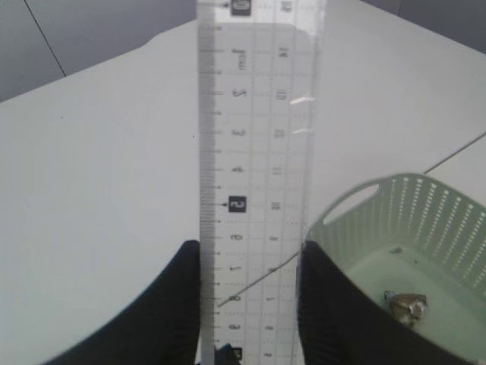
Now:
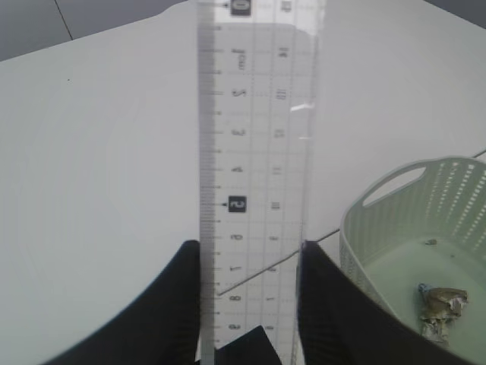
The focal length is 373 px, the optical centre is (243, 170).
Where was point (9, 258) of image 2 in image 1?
[12, 291]
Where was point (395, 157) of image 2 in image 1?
[364, 171]
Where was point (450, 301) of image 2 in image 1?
[410, 306]
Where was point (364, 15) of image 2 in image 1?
[335, 34]
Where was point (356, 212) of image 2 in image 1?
[318, 230]
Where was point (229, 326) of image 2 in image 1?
moved
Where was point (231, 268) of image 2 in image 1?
moved
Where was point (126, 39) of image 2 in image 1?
[114, 74]
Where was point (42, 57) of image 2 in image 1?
[36, 96]
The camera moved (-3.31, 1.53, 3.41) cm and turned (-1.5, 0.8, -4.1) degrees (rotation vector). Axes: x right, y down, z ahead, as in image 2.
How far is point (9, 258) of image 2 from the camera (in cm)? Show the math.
Same point in image 1: (12, 291)
Lens distortion: small
With the camera's turn undone = (12, 291) rotated by (1.5, -0.8, 4.1) degrees = (-1, 264)
Shift in x = -1 - 9 = -10 px
Pixels from centre = -1 - 243 = -244 px
Depth = (focal length · move right - pixels from centre · move ahead) / shift = (373 · (-3.31) - (-244) · 3.41) / (-10) = (-1234.63 - (-832.04)) / (-10) = -402.59 / (-10) = 40.3 cm
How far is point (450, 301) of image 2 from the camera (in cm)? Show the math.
Same point in image 1: (410, 306)
Lens distortion: small
With the camera's turn undone = (410, 306) rotated by (1.5, -0.8, 4.1) degrees = (393, 305)
Shift in x = 393 - 450 = -57 px
Pixels from centre = 393 - 243 = 150 px
Depth = (focal length · move right - pixels from centre · move ahead) / shift = (373 · (-3.31) - 150 · 3.41) / (-57) = (-1234.63 - 511.5) / (-57) = -1746.13 / (-57) = 30.6 cm
